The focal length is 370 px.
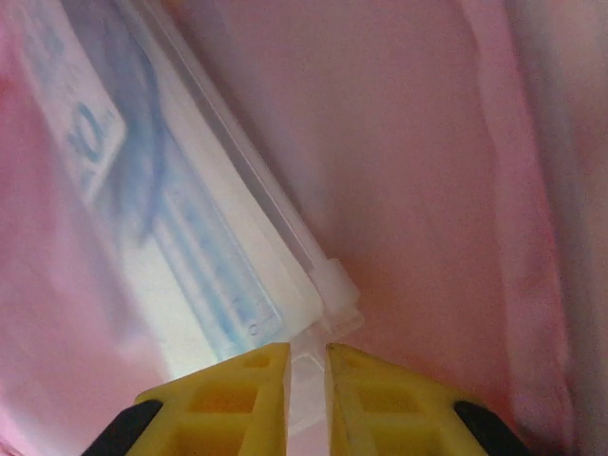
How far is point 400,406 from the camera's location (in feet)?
0.23

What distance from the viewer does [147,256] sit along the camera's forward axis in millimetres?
135

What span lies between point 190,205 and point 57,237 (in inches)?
3.00

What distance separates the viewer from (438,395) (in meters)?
0.07

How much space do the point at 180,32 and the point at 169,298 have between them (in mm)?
91

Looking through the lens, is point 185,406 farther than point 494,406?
No

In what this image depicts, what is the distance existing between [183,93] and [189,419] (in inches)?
3.95

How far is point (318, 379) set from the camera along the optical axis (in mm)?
105

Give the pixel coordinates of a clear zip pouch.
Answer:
[189, 237]

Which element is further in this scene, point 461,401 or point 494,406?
point 494,406

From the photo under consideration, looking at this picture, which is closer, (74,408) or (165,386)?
(165,386)

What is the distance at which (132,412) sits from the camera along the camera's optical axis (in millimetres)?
61

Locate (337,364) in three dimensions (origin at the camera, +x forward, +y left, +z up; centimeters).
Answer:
(7.9, -0.8, -2.9)

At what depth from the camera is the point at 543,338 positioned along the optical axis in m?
0.09

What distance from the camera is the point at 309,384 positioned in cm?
10.6

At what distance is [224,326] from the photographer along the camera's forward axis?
120mm

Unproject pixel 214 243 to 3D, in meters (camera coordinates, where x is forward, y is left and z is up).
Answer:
(0.119, 0.028, -0.005)
